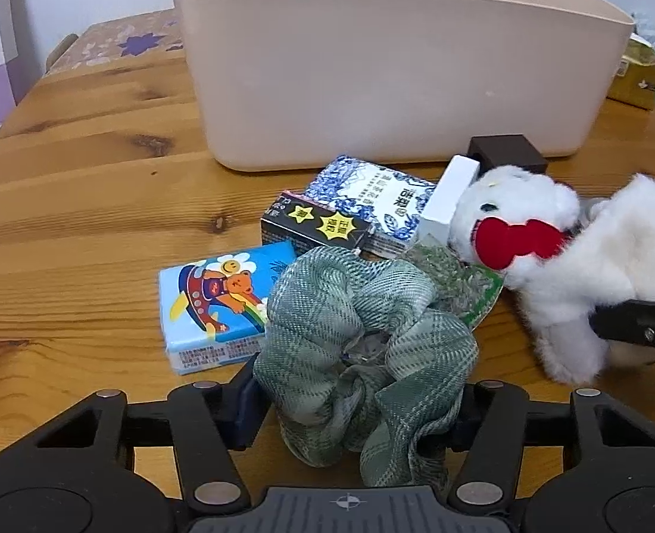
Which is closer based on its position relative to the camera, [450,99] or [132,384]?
[132,384]

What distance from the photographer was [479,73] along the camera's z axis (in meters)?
0.22

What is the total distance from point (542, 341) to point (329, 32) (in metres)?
0.18

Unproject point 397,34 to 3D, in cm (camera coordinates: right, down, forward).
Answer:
(3.4, -11.5, 19.7)

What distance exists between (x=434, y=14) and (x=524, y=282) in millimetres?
135

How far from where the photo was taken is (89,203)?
262 mm

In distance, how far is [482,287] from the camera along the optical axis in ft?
0.55

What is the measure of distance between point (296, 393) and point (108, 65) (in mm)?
461

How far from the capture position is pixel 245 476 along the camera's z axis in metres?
0.16

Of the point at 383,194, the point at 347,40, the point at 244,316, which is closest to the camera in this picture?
the point at 244,316

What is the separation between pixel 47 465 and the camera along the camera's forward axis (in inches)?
2.39

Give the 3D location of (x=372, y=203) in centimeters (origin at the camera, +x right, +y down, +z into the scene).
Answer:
(2.3, -3.2, 22.4)

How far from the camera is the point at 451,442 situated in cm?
10.5

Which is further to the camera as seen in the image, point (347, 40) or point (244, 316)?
point (347, 40)

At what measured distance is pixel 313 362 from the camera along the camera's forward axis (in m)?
0.12

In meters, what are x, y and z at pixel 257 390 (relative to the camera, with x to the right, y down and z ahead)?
(-0.020, 0.036, 0.125)

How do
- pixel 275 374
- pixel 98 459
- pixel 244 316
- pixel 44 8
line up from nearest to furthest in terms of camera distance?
pixel 98 459 < pixel 275 374 < pixel 244 316 < pixel 44 8

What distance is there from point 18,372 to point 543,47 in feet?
1.08

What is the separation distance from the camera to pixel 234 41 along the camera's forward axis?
0.638 ft

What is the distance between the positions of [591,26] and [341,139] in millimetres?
168

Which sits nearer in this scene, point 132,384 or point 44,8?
point 132,384

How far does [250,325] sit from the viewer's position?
175 mm

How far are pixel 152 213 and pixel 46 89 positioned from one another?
11.81 inches
